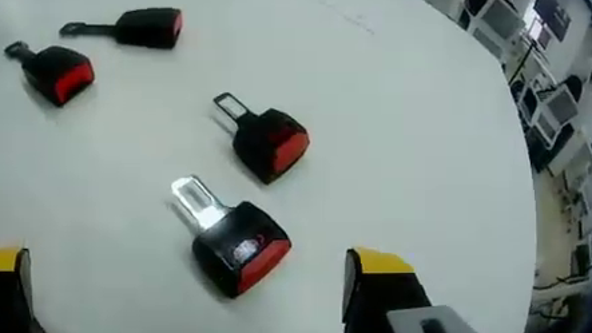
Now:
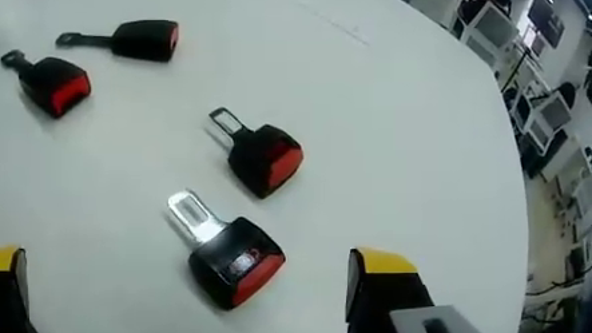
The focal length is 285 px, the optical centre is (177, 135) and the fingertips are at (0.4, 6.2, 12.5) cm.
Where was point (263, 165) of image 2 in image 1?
[268, 149]
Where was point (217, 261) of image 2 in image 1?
[221, 247]
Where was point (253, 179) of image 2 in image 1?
[258, 164]
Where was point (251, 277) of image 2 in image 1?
[256, 263]
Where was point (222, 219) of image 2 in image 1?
[226, 204]
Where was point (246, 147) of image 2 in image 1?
[250, 132]
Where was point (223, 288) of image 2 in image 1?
[228, 274]
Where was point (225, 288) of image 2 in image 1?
[229, 274]
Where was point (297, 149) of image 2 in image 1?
[302, 133]
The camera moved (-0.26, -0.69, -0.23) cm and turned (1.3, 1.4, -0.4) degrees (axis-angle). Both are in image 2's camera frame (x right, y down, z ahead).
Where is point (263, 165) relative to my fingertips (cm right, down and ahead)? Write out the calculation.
In image 1: (268, 149)
Lens distortion: small
Without the rotation = (268, 149) rotated by (-1.3, -1.4, 0.4) degrees = (260, 156)
Parallax in y = 156 - 165 = -9 px, too small to triangulate
Depth by eye: about 21.5 cm
Right of the camera: about 6.8 cm
Down from the camera: about 2.3 cm
From the fingertips = (right, down, depth) - fingertips = (6.8, 2.3, 21.5) - (0.4, 6.2, 12.5) = (6.4, -3.9, 9.0) cm
If I closed now, would that point be between the fingertips? no
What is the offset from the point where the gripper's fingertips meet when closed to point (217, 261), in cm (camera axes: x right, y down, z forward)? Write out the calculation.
In image 1: (221, 247)
Lens distortion: small
Without the rotation = (221, 247) rotated by (-1.3, -1.4, 0.4) degrees = (213, 254)
Parallax in y = 254 - 261 = -7 px, too small to triangulate
Depth by eye: about 16.7 cm
Right of the camera: about 2.5 cm
Down from the camera: about 8.0 cm
From the fingertips = (right, down, depth) - fingertips = (2.5, 8.0, 16.7) - (0.4, 6.2, 12.5) = (2.1, 1.8, 4.2) cm
If I closed now, would that point be between the fingertips? no
